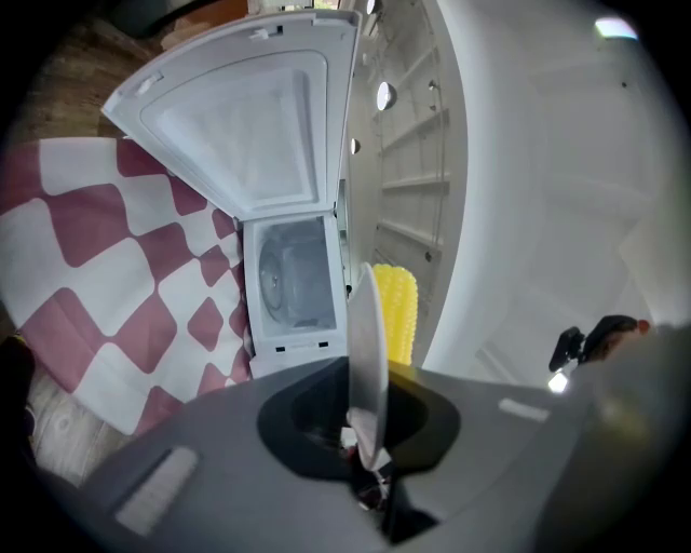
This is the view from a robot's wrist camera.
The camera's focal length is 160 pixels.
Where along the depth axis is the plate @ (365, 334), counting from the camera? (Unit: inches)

Maybe 3.6 in.

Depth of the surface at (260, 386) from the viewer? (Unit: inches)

Roughly 2.4 in.

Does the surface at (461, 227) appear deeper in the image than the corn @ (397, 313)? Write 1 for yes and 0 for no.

1

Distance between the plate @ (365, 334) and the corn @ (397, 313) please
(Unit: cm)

They're about 3.8 cm apart.

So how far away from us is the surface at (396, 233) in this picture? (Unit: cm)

Estimated at 482.5 cm.

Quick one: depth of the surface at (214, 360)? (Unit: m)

Looks like 0.215 m.

